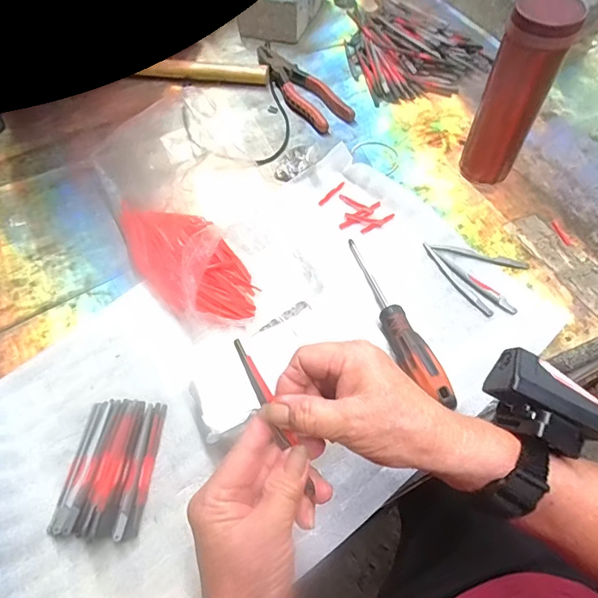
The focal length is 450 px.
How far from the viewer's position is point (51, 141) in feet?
1.974

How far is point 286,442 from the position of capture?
27.6 cm

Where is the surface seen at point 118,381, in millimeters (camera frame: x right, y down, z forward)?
(-166, 76, 419)

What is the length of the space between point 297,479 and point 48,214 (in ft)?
1.461

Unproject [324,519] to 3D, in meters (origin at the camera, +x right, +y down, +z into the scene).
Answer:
(0.019, 0.166, 0.340)

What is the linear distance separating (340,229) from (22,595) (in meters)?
0.419

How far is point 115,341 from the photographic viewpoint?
0.439 m

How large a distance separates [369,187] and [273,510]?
0.387m

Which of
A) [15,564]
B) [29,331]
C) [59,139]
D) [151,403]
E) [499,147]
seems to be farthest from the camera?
[59,139]

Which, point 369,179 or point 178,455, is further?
point 369,179

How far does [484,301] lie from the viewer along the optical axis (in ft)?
1.478

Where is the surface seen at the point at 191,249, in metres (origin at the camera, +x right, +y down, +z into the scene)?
(-0.098, -0.046, 0.416)

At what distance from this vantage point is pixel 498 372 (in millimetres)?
267

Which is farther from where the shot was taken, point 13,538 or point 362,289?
point 362,289

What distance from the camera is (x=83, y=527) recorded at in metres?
0.337

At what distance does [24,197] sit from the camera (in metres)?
0.543

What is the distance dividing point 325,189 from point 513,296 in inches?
9.44

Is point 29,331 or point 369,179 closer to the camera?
point 29,331

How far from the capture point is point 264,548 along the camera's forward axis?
0.770 ft

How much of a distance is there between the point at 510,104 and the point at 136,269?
16.60 inches

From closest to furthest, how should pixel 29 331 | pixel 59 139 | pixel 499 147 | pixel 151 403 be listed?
pixel 151 403
pixel 29 331
pixel 499 147
pixel 59 139

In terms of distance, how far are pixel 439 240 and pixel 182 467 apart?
33.8 cm

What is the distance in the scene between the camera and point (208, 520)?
9.59 inches
